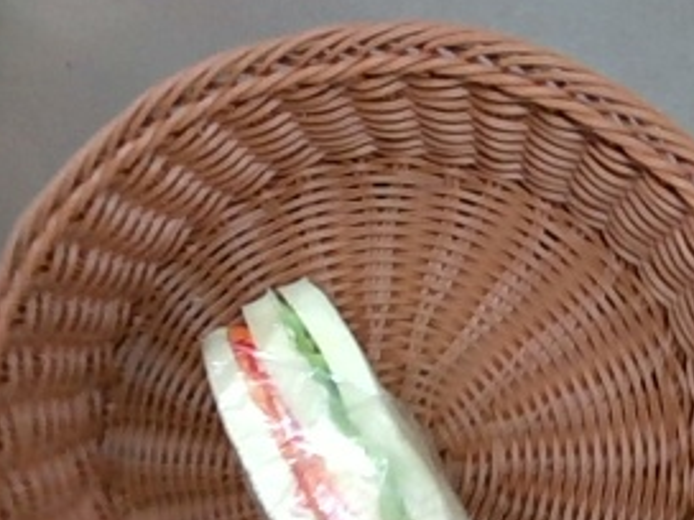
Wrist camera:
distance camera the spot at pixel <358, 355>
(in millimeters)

319

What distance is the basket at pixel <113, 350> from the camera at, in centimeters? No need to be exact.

37

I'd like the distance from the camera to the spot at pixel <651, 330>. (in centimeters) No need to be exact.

35

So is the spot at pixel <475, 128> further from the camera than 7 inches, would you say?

yes

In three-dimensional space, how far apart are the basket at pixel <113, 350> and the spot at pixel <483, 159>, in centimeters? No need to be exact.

15

